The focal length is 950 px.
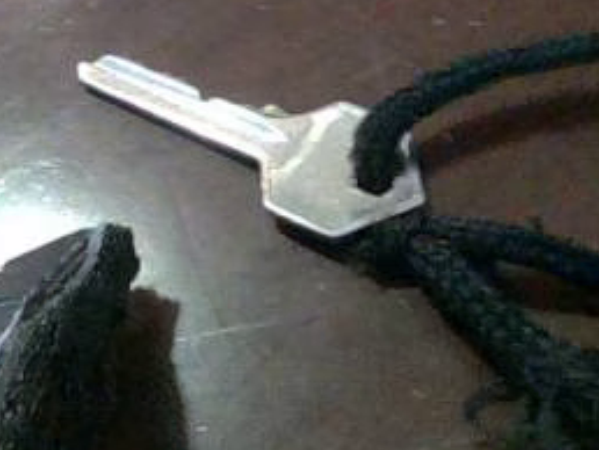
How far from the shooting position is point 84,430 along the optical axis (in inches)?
3.64

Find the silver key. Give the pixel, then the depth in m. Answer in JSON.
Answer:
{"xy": [251, 147], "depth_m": 0.128}

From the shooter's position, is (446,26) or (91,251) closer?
(91,251)

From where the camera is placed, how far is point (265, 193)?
0.407ft

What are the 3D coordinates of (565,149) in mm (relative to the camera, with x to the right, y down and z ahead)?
(35, -10, 129)

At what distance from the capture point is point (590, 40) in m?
0.125

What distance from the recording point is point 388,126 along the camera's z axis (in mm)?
121

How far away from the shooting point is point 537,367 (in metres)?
0.110

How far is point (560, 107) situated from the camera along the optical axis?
5.19 inches

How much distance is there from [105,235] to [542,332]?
5.1 centimetres

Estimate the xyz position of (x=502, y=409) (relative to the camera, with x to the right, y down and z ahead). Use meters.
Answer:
(0.023, 0.021, 0.112)

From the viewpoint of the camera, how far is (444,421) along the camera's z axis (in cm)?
11.3

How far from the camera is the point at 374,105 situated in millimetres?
125

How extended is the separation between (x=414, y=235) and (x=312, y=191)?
0.014 meters

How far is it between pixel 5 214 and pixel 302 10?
53 mm

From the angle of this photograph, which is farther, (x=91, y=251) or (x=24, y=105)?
(x=24, y=105)

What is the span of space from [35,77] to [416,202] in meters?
0.061
